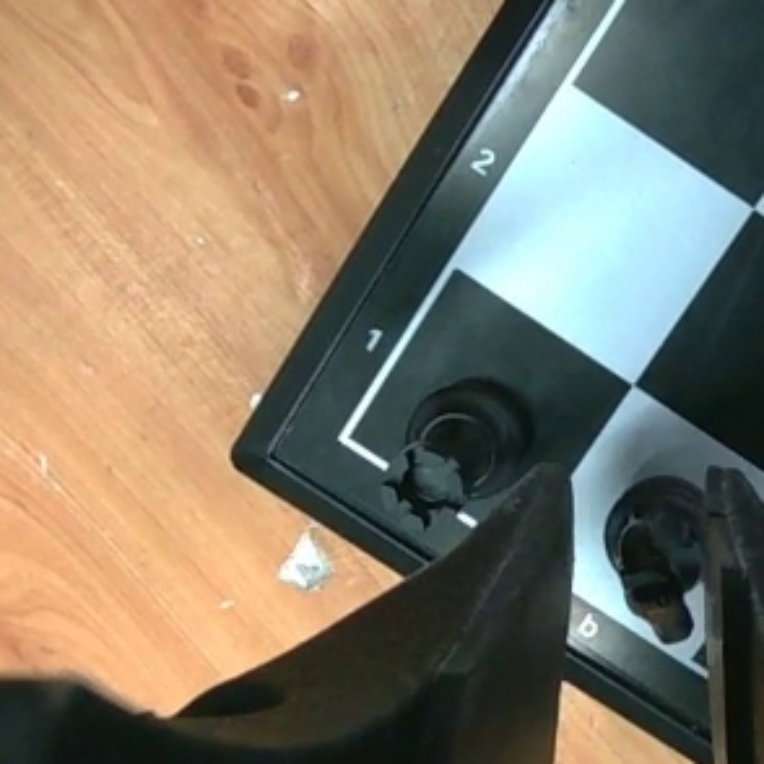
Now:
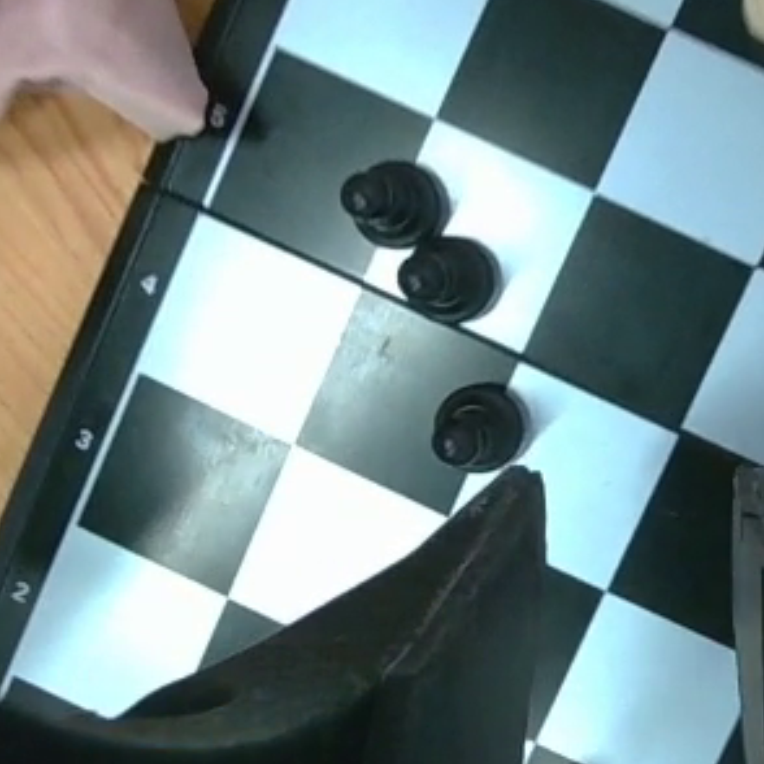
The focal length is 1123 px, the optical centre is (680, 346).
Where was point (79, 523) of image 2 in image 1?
[576, 83]
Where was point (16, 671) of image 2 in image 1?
[459, 265]
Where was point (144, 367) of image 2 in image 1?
out of view
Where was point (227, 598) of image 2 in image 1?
[747, 210]
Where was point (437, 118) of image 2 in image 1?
out of view
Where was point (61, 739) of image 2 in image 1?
on the gripper
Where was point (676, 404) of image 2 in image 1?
out of view
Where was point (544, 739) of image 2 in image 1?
out of view
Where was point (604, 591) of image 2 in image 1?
out of view
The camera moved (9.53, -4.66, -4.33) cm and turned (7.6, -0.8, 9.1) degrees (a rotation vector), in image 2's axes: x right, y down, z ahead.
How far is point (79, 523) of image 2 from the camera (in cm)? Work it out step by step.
Same point in image 1: (576, 83)
Lens distortion: small
Corrected for the turn = (576, 83) rotated by (-7.6, 0.8, -9.1) degrees = (566, 254)
Parallax in x = 566 - 79 = 487 px
Pixels from centre = 566 - 680 = -114 px
Depth = (focal length · move right - pixels from centre · move ahead) / parallax = (1123 · 9.53 - (-114) · (-4.33)) / 487 = (10702.19 - 493.62) / 487 = 10208.57 / 487 = 21.0 cm
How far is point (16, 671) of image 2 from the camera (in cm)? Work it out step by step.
Same point in image 1: (459, 265)
Lens distortion: too large to triangulate
Depth by eye ≈ 21.0 cm
